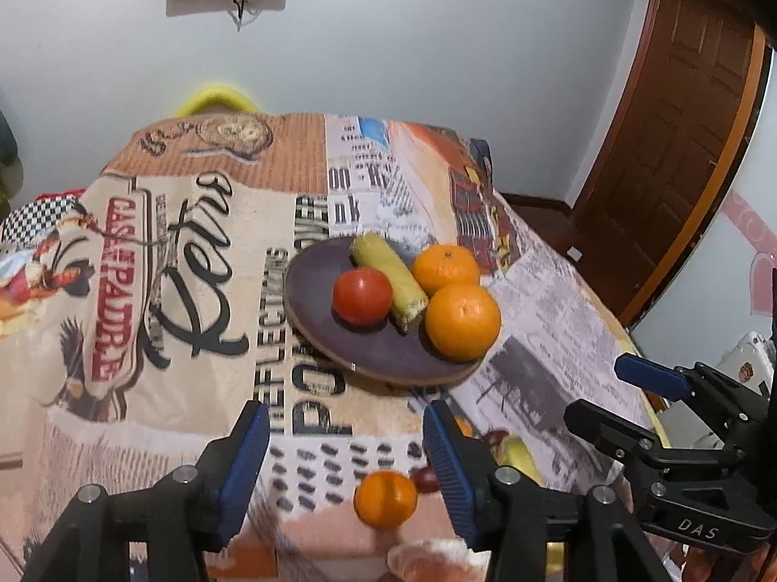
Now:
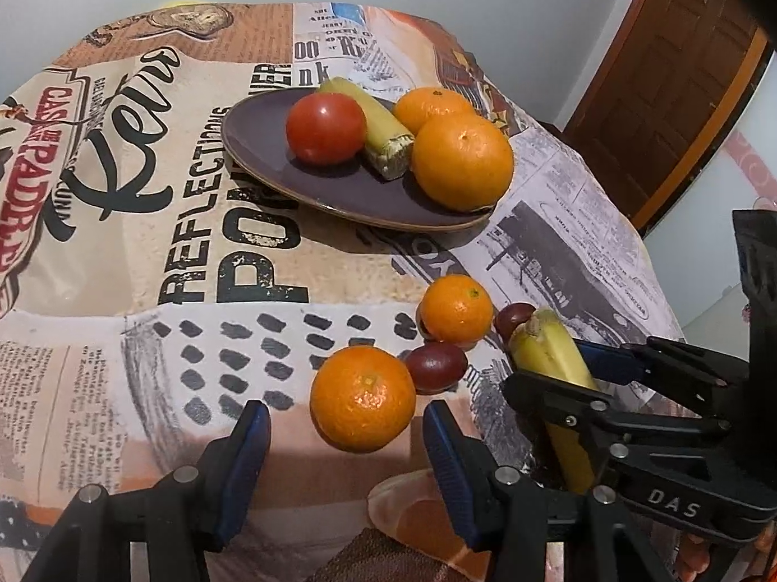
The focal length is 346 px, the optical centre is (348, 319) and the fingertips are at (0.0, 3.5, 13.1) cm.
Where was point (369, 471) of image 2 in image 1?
[389, 539]
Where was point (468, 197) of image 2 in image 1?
[464, 352]
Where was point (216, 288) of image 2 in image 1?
[291, 426]
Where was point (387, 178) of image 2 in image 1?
[407, 332]
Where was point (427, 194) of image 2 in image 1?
[435, 347]
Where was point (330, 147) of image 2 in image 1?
[366, 316]
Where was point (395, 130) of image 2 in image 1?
[414, 295]
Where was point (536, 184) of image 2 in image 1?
[526, 315]
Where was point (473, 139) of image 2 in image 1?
[470, 308]
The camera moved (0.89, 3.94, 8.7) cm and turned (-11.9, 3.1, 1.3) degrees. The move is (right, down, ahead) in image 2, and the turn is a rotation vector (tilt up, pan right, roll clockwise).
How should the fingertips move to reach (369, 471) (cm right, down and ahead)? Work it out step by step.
Match in image 1: (389, 539)
Lens distortion: too large to triangulate
Depth ≈ 11.9 cm
Right of the camera ≈ 0.8 cm
Down from the camera ≈ 5.6 cm
From the fingertips = (right, down, depth) - fingertips = (0.8, 5.6, 11.9) - (0.0, 3.5, 13.1) = (0.8, 2.1, -1.2) cm
Would the fingertips close on that exact spot? maybe
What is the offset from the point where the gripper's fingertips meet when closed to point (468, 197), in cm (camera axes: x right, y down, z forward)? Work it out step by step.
Match in image 1: (464, 352)
Lens distortion: too large to triangulate
Depth ≈ 17.9 cm
Right of the camera ≈ 6.8 cm
Down from the camera ≈ -7.0 cm
From the fingertips = (right, down, depth) - fingertips = (6.8, -7.0, 17.9) - (0.0, 3.5, 13.1) = (6.8, -10.5, 4.8) cm
Would the fingertips close on that exact spot? no
